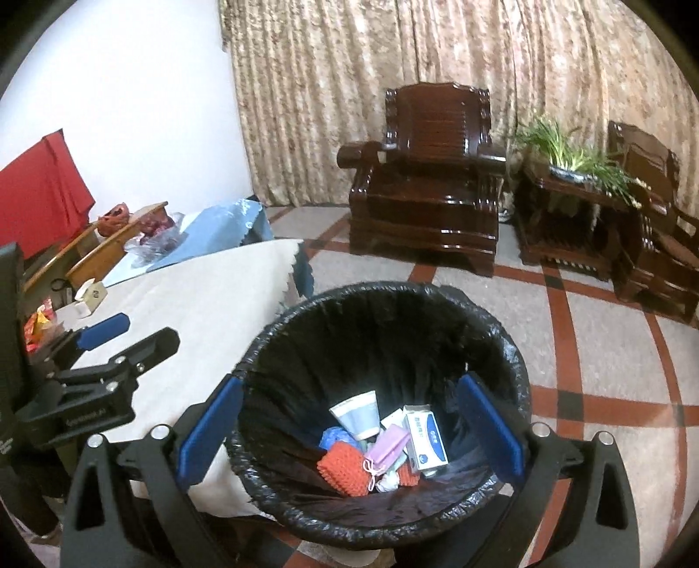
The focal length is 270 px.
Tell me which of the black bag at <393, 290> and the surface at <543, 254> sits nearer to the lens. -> Looks like the black bag at <393, 290>.
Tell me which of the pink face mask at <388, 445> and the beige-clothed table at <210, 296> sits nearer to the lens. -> Looks like the pink face mask.
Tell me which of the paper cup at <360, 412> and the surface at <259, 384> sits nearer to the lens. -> Looks like the surface at <259, 384>.
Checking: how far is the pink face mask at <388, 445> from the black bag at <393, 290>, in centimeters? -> Just about 24.2 centimeters.
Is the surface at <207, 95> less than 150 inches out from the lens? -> Yes
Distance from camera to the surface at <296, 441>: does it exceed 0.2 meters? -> Yes
